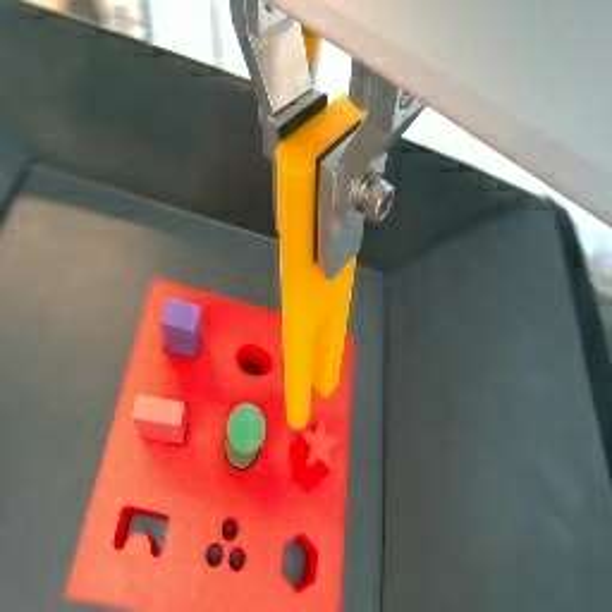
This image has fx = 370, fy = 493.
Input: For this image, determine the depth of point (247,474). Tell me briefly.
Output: Its depth is about 0.357m.
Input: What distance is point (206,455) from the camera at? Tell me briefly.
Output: That's 0.355m.
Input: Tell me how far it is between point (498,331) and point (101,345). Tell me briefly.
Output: About 0.444m, straight-line.
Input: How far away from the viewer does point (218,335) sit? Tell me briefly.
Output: Around 0.400m.
